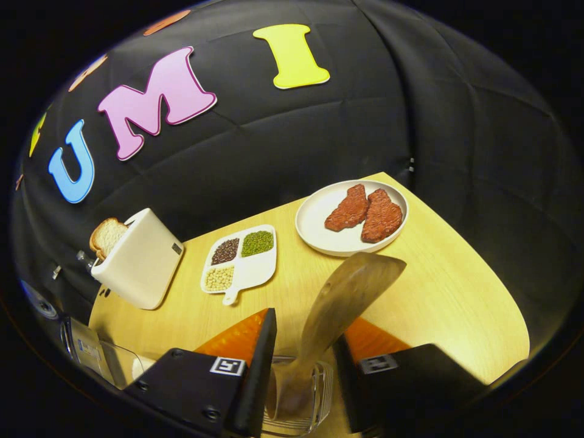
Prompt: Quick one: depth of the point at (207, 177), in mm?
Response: Its depth is about 505 millimeters.

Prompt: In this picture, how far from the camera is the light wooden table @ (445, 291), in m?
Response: 0.171 meters, roughly.

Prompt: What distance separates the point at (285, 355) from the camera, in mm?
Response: 183 millimeters.

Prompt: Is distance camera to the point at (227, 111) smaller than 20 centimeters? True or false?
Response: false

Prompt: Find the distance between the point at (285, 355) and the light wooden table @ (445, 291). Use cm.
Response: Just about 21.9 centimeters.

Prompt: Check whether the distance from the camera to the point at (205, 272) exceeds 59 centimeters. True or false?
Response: false

